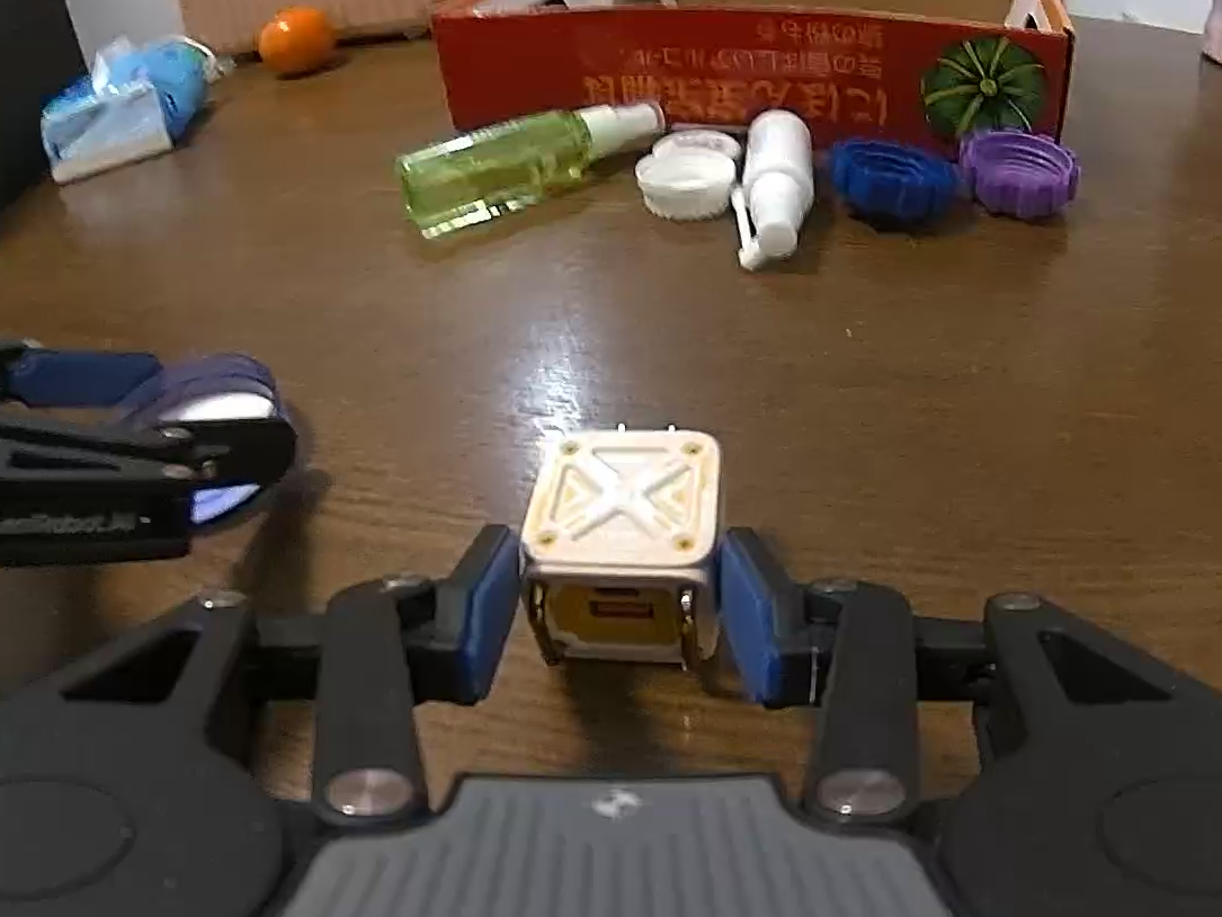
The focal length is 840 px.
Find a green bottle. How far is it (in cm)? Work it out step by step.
Location: (501, 168)
Endpoints: (521, 119), (546, 196)
Apparent size = √((546 − 521)² + (196 − 119)²) = 81 px
Physical size ≈ 3.7 cm
Depth = focal length × physical size ÷ apparent size = 840 × 3.7 ÷ 81 = 38.4 cm
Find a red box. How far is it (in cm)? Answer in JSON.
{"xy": [871, 42], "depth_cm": 35.1}
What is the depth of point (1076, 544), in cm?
18.5
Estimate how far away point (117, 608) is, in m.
0.196
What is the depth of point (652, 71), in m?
0.399
